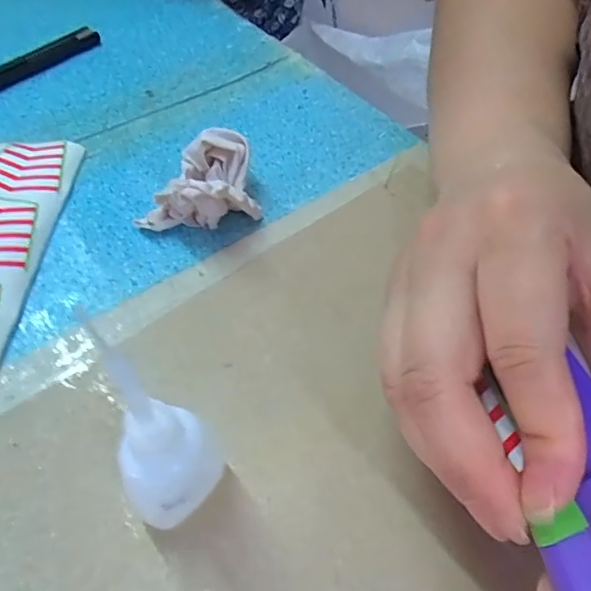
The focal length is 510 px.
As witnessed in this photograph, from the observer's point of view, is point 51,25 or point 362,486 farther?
point 51,25

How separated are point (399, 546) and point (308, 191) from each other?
194 millimetres

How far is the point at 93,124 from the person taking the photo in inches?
12.79

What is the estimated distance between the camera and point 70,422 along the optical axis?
208 millimetres

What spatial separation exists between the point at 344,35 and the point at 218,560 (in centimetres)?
68.7

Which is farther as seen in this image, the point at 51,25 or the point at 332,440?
the point at 51,25

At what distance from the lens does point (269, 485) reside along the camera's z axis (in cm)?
19.7

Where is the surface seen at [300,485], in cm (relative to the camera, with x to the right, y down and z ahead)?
(0.2, 7.3, 19.7)

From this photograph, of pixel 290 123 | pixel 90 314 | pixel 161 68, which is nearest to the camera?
pixel 90 314

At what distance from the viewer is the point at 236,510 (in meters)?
0.190

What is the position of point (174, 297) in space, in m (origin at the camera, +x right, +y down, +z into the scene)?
(-0.059, 0.001, 0.248)

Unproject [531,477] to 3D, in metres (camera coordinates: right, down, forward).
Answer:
(0.064, 0.049, 0.139)

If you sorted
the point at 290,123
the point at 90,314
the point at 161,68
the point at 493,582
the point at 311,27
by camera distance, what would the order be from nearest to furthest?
1. the point at 493,582
2. the point at 90,314
3. the point at 290,123
4. the point at 161,68
5. the point at 311,27

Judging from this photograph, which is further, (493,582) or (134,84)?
(134,84)

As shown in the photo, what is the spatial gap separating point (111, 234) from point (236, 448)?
137 mm

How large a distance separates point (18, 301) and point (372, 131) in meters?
0.233

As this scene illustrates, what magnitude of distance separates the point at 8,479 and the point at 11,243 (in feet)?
0.376

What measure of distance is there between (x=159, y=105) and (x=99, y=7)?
0.141 meters

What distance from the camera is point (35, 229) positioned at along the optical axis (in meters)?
0.263

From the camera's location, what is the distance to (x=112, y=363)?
225 mm

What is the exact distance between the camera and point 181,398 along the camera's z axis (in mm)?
216

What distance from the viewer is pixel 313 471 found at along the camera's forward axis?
201 mm

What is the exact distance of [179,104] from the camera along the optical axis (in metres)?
0.343
